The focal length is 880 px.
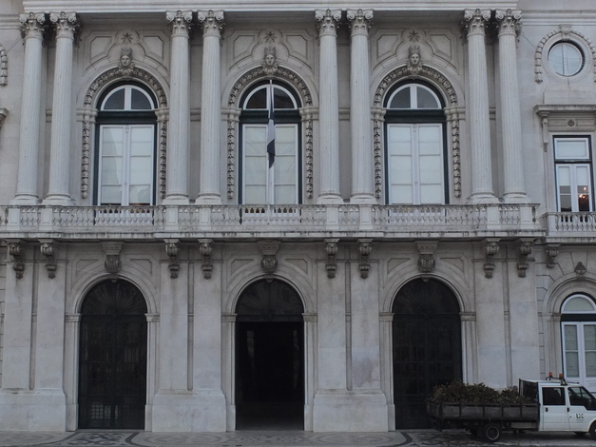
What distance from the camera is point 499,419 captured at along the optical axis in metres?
25.8

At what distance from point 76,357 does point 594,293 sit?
17.7m

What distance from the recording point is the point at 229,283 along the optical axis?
2902 cm

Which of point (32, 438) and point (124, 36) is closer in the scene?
point (32, 438)

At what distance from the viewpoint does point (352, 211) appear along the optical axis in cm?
2879

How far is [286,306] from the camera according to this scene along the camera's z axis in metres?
29.4

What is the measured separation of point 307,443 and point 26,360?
385 inches

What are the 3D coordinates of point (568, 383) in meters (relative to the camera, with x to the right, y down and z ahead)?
(8.23, 4.86, 27.32)

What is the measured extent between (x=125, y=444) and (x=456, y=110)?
51.8 ft

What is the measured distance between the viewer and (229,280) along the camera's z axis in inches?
1143

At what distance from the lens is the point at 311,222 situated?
28.7 m

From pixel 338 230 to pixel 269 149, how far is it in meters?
3.88

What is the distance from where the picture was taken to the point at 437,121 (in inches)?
1239

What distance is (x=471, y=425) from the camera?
26.0 meters

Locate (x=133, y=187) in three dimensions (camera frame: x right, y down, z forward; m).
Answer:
(-5.82, -1.26, 30.96)

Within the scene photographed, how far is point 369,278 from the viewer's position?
95.4ft

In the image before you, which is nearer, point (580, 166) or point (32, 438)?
point (32, 438)

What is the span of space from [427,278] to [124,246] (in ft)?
33.2

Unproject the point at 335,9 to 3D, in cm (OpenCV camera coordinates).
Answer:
(126, -733, 2999)

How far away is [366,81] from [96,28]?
9.87 m
